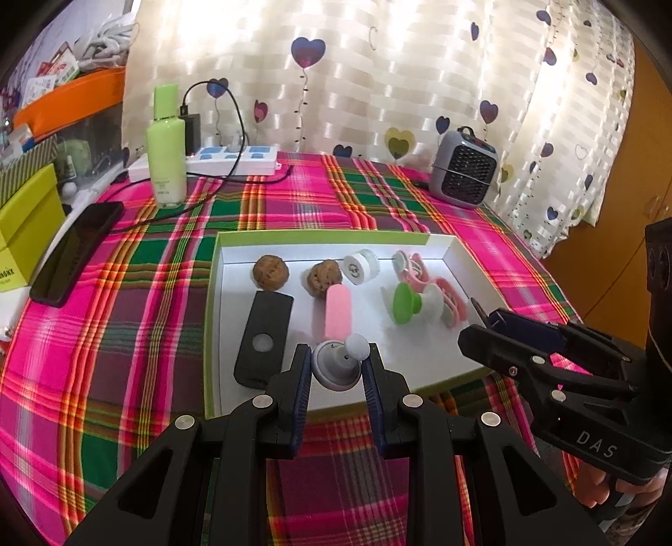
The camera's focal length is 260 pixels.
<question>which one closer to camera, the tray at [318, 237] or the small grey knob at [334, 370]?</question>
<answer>the small grey knob</answer>
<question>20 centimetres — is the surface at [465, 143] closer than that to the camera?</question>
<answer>no</answer>
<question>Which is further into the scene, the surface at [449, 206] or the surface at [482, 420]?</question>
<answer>the surface at [449, 206]</answer>
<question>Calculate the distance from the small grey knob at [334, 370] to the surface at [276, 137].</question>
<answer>about 48.0 centimetres</answer>
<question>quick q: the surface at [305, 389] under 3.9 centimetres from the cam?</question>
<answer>no</answer>
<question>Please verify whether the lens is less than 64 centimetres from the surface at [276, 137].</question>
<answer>yes</answer>
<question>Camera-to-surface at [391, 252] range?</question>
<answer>about 25.2 centimetres</answer>
